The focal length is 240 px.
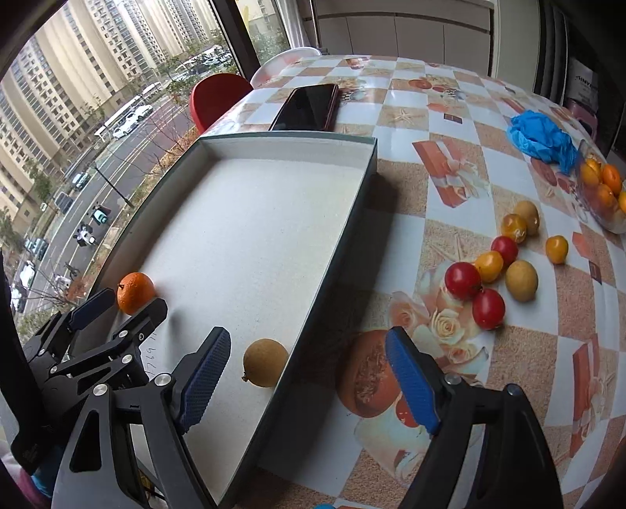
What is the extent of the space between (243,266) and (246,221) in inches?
1.78

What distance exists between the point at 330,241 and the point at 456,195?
0.118m

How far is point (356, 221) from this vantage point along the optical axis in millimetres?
169

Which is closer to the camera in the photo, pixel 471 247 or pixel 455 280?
pixel 455 280

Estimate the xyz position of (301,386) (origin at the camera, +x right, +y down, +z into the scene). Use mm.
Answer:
(-4, 71, 132)

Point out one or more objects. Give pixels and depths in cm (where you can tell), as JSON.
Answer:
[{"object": "red chair", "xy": [215, 98], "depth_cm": 71.0}, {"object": "phone", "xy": [308, 105], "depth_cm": 27.7}, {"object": "brown round fruit", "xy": [265, 361], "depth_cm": 11.9}, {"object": "crumpled blue glove", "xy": [544, 137]}]

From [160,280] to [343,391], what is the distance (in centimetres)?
17.8

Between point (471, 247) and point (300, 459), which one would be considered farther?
point (471, 247)

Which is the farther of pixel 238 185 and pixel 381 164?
pixel 238 185

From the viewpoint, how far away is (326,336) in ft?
0.471

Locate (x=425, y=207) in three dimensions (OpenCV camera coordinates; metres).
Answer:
(0.094, -0.047, 0.171)

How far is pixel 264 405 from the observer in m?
0.127

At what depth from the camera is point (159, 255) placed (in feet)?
0.676

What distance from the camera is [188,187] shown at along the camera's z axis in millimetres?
250

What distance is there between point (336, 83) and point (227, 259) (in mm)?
358

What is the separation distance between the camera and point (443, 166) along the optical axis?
0.187 metres

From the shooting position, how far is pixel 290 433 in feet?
0.390

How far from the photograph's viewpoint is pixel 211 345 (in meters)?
0.095
